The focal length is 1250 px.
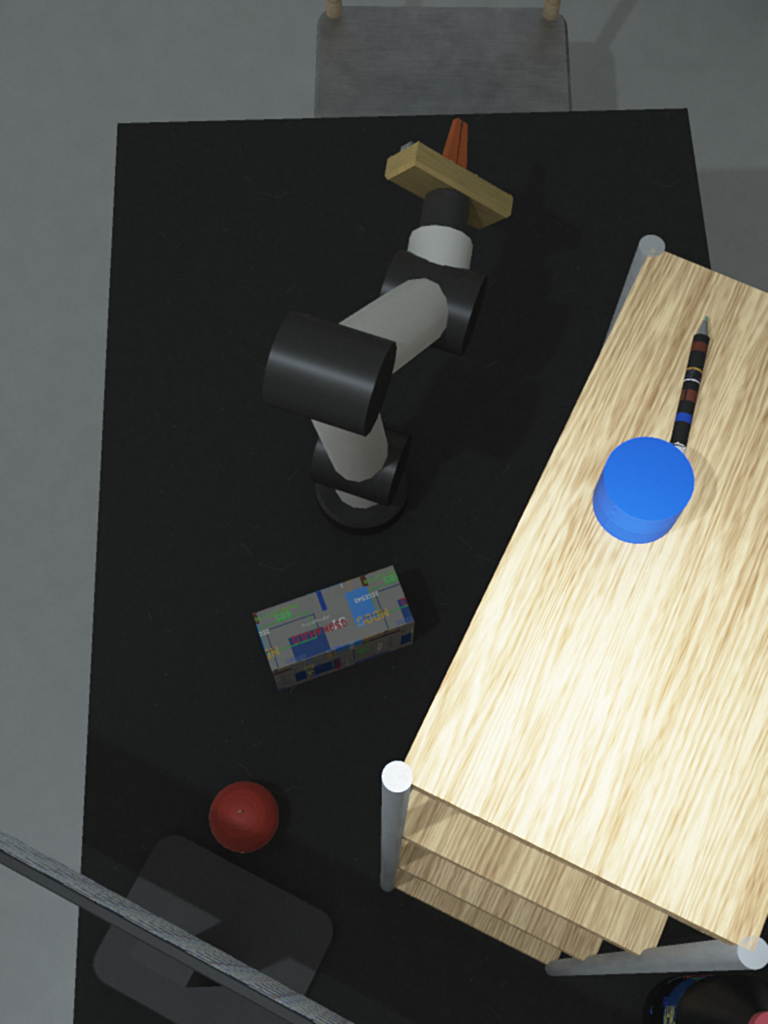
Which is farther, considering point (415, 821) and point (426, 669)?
point (426, 669)

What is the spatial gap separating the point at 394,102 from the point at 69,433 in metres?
0.88

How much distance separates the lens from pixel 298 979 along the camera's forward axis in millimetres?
1308

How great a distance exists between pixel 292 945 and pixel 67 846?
933mm

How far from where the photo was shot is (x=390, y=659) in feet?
4.72

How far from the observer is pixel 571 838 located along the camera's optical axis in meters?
0.63

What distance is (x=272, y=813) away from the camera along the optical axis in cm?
132.6

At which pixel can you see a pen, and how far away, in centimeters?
[690, 387], 71.1 centimeters

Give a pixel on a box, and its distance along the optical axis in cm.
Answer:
[335, 627], 135.2 cm

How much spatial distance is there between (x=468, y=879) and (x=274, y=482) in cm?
58.9

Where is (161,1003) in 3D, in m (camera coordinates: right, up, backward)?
(-0.232, -0.513, -1.299)

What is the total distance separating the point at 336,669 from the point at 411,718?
0.10 meters

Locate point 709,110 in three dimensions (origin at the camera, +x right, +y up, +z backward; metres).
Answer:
(0.700, 0.863, -2.679)

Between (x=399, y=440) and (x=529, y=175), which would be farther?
(x=529, y=175)

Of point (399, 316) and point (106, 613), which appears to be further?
point (106, 613)

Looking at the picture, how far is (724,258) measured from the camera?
2.55m

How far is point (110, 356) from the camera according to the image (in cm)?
157.7

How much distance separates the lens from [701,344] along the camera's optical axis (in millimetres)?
721

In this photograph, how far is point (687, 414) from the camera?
0.70 metres
